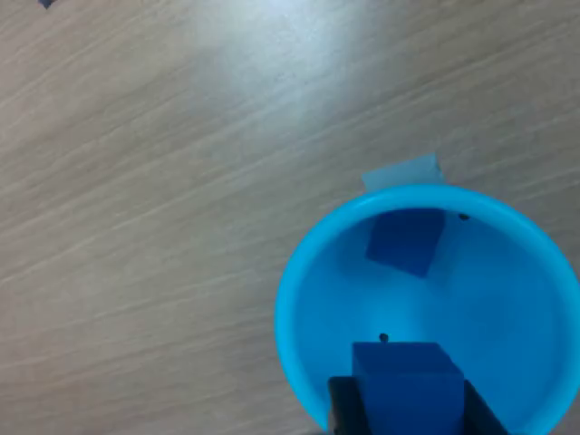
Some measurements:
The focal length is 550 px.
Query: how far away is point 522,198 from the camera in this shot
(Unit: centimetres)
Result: 23.7
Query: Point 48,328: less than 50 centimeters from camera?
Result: yes
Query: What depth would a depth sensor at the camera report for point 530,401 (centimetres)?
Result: 18.8
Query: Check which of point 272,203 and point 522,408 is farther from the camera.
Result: point 272,203
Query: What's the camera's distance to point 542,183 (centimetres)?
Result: 23.4
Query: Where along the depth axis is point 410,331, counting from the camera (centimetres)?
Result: 25.5
